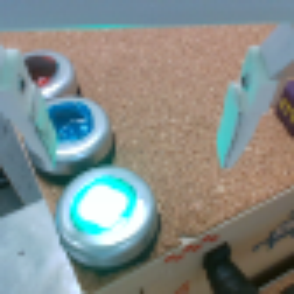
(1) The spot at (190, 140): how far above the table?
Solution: 0 mm
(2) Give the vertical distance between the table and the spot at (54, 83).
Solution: 37 mm
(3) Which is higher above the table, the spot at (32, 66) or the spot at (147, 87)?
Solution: the spot at (32, 66)
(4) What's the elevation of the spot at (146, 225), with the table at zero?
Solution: 33 mm
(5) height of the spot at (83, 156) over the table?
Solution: 33 mm
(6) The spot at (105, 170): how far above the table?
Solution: 39 mm
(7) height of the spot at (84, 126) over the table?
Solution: 41 mm
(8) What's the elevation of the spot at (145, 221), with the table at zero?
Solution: 35 mm
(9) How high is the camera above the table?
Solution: 252 mm
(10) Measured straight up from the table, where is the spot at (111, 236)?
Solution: 38 mm
